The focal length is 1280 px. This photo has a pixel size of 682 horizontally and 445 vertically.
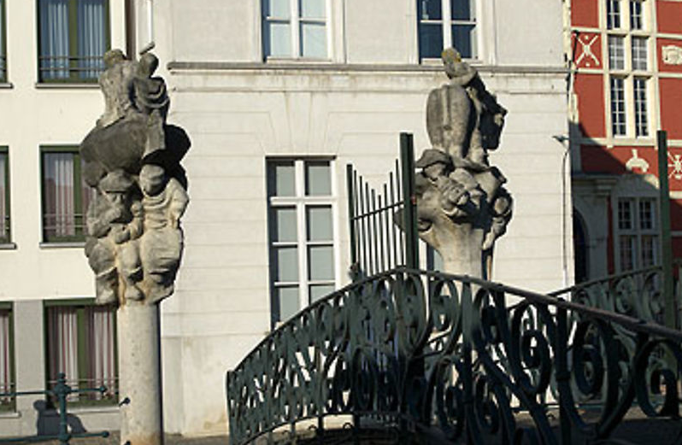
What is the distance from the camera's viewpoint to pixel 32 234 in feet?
68.9

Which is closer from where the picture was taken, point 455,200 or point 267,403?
point 455,200

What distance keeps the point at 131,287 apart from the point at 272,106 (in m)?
7.94

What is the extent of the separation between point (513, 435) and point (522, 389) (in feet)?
0.79

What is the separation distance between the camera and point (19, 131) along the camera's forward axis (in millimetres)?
21108

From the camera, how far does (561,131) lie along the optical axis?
2026 centimetres

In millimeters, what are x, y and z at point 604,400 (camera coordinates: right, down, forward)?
(1000, 674, 4822)

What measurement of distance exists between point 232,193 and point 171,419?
3379 millimetres

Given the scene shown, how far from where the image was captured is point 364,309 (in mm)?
8367

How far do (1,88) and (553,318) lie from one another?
677 inches

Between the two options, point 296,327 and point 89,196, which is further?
point 89,196

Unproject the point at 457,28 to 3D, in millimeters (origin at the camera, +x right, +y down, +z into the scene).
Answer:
(1846, -3069, 20253)

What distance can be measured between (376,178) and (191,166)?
9.21ft

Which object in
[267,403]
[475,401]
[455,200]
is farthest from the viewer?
[267,403]

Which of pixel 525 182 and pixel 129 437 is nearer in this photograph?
pixel 129 437

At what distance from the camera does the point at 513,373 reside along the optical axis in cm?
560

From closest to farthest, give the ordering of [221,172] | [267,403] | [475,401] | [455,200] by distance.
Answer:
[475,401] < [455,200] < [267,403] < [221,172]

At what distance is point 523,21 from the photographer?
66.9 feet

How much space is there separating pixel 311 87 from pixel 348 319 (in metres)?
10.9

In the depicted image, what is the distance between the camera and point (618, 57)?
31.0 metres

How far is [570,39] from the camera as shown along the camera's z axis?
1186 inches

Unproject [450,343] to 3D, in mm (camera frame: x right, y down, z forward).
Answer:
(555, 614, 6452)

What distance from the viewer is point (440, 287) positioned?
267 inches
